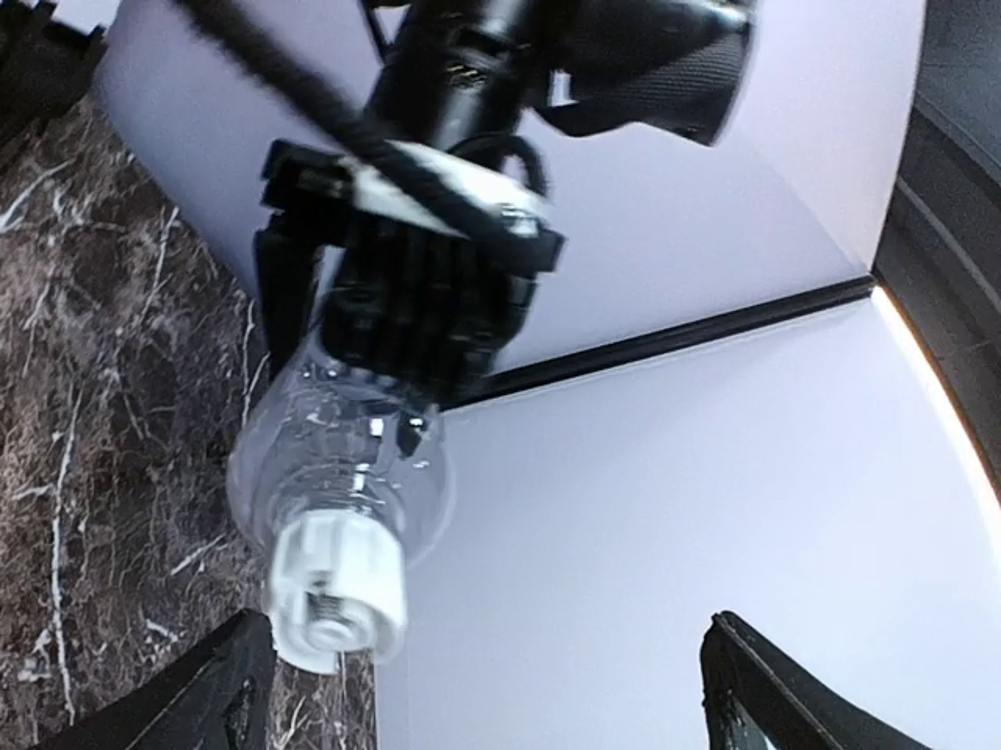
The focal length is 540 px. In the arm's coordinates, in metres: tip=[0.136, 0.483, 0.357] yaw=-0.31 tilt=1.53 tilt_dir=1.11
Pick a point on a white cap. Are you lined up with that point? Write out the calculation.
White cap: at (335, 592)
Going straight down, the gripper lands at: (329, 659)
Gap right in the picture ≈ -0.011 m
Gap up in the picture ≈ 0.009 m
Picture right, in the arm's axes = (cos(yaw), sin(yaw)) = (cos(-0.31), sin(-0.31)) = (0.952, -0.305)
Picture up, in the arm's axes = (-sin(yaw), cos(yaw)) = (0.305, 0.952)
Move = gap right * picture right + gap up * picture up = -0.011 * (0.952, -0.305) + 0.009 * (0.305, 0.952) = (-0.008, 0.012) m
New position = tip + move = (0.136, 0.483) + (-0.008, 0.012) = (0.128, 0.495) m
Length of the move = sqrt((-0.008)^2 + 0.012^2) = 0.014 m
Lined up (within 0.02 m)? 0.014 < 0.02, so yes
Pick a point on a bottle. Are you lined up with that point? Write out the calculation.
Bottle: at (338, 491)
Going straight down, the gripper lands at: (329, 659)
Gap right in the picture ≈ -0.014 m
Gap up in the picture ≈ 0.035 m
Picture right, in the arm's axes = (cos(yaw), sin(yaw)) = (cos(-0.31), sin(-0.31)) = (0.952, -0.305)
Picture up, in the arm's axes = (-sin(yaw), cos(yaw)) = (0.305, 0.952)
Move = gap right * picture right + gap up * picture up = -0.014 * (0.952, -0.305) + 0.035 * (0.305, 0.952) = (-0.003, 0.038) m
New position = tip + move = (0.136, 0.483) + (-0.003, 0.038) = (0.133, 0.521) m
Length of the move = sqrt((-0.003)^2 + 0.038^2) = 0.038 m
Lined up (within 0.02 m)? 0.038 >= 0.02, so no
